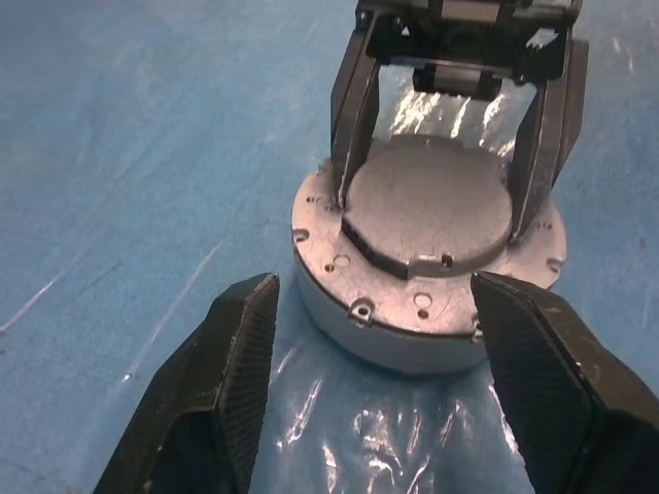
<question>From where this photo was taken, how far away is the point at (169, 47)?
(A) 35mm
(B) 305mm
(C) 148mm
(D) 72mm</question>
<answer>(B) 305mm</answer>
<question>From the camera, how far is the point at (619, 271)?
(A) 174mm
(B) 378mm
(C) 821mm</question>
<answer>(A) 174mm</answer>
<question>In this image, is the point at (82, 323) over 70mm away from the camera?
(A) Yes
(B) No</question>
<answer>(A) Yes</answer>
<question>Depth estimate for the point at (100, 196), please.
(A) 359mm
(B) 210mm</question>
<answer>(B) 210mm</answer>
